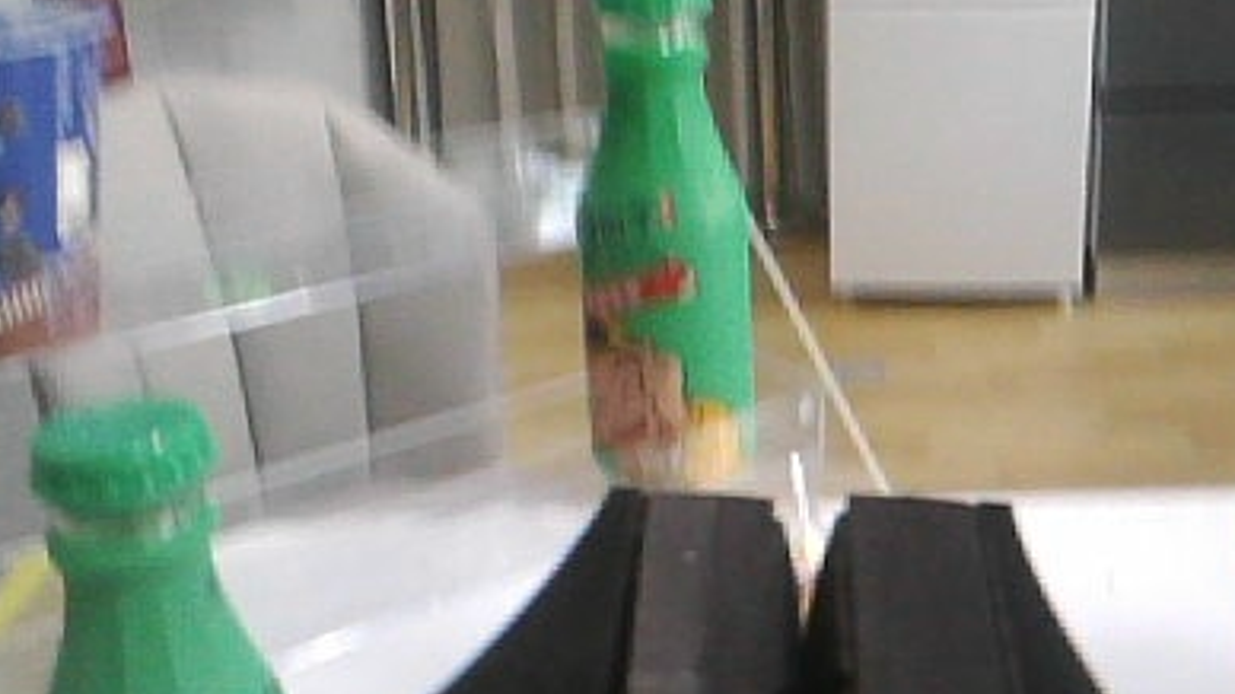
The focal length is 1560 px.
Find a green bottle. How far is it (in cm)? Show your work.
Position in the image: (663, 224)
Opposite edges: (579, 223), (748, 218)
Apparent size = √((748 - 579)² + (223 - 218)²) = 169 px
Real size ≈ 6.3 cm
Depth = focal length × real size / apparent size = 1560 × 6.3 / 169 = 58.2 cm
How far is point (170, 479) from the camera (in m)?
0.393
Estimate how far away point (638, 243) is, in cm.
56.9
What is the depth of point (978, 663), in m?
0.091
